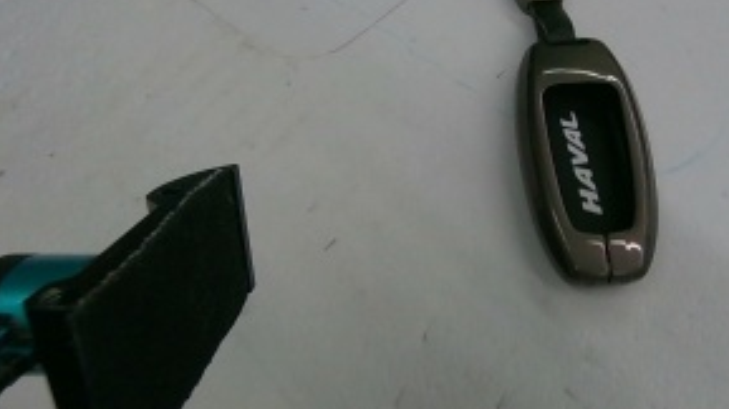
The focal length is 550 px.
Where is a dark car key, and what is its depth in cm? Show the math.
Position in the image: (581, 135)
Opposite edges: (517, 120), (634, 96)
Apparent span = sqrt((634 - 517)^2 + (120 - 96)^2) = 119 px
Real span ≈ 3.8 cm
Depth = focal length * real span / apparent span = 550 * 3.8 / 119 = 17.6 cm
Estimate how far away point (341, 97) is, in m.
0.204
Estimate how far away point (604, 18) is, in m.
0.218
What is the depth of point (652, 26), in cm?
21.6
